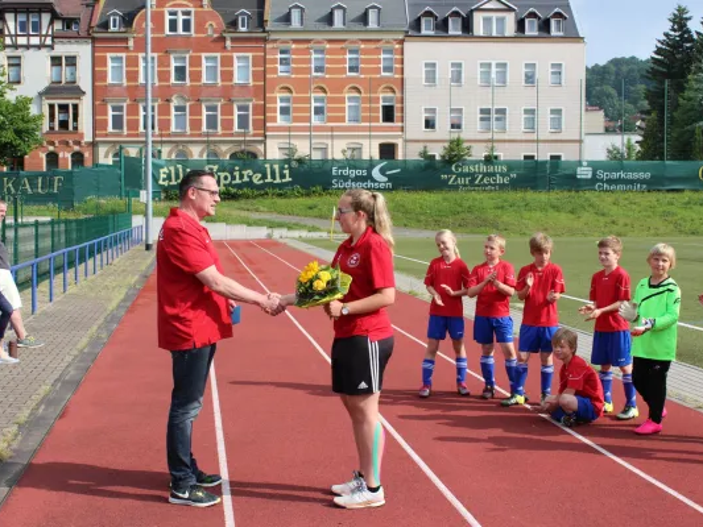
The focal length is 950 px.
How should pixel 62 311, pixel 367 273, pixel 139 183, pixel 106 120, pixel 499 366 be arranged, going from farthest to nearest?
pixel 106 120
pixel 139 183
pixel 62 311
pixel 499 366
pixel 367 273

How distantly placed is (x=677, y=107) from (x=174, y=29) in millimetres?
36746

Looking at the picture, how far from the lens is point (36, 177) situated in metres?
25.8

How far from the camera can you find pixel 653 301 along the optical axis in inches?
300

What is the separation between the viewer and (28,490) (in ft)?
20.0

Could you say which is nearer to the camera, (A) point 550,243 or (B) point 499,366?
(A) point 550,243

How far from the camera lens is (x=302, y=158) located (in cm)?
5308

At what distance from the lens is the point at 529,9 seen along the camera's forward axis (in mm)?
63388

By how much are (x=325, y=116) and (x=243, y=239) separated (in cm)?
2154

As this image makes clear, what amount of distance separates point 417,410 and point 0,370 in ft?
15.3

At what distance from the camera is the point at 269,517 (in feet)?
18.3

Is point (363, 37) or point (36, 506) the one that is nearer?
point (36, 506)

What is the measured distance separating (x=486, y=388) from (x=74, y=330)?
6.87m

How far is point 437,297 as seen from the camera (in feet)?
29.2

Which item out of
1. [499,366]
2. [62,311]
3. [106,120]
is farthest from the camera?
[106,120]

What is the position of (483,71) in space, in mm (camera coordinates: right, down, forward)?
(8757, -12743, 63118)

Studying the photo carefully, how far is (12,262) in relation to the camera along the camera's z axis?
53.2 ft

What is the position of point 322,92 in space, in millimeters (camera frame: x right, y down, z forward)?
(-1913, -11257, 62583)

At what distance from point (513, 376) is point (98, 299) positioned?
1066 centimetres

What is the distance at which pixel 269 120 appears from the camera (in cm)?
6250

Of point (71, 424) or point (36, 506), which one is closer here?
point (36, 506)

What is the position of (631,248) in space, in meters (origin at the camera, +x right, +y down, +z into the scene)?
(10.39, -0.56, 35.35)

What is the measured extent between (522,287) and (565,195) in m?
44.4
